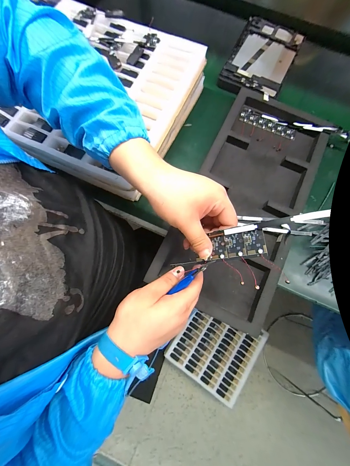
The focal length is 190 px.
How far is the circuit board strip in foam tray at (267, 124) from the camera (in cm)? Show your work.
Edge pixels: (240, 111), (295, 135)
Real size ≈ 13.9 cm
Size in pixels = √((295 - 240)² + (135 - 111)²) = 60 px
Distance from the camera = focal length × real size / size in pixels = 190 × 13.9 / 60 = 44.0 cm
